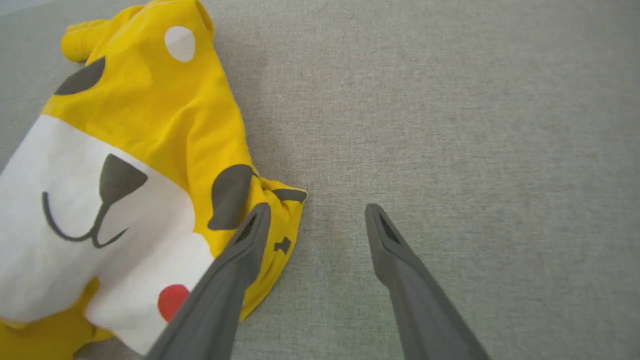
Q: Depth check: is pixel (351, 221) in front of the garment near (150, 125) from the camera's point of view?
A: No
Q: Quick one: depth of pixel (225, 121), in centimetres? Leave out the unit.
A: 12.9
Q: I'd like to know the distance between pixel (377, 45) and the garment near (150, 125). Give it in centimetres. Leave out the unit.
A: 16.7
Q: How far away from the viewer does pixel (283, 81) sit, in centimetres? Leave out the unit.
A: 18.5
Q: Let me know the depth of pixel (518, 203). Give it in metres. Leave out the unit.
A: 0.138
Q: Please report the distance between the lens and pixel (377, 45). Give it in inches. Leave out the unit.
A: 7.6
